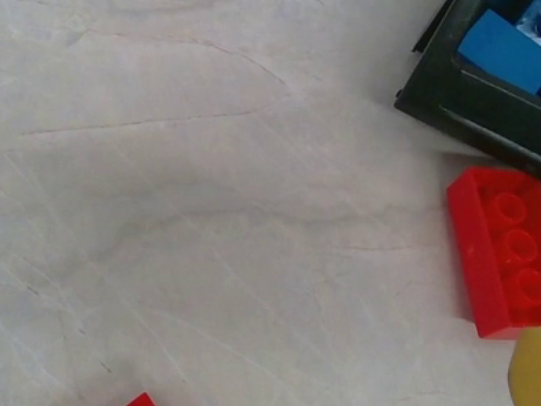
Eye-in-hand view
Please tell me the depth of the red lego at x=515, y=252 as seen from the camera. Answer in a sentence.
In this image, the depth of the red lego at x=515, y=252 is roughly 8.5 inches.
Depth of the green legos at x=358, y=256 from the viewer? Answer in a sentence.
I can't spot any green legos.
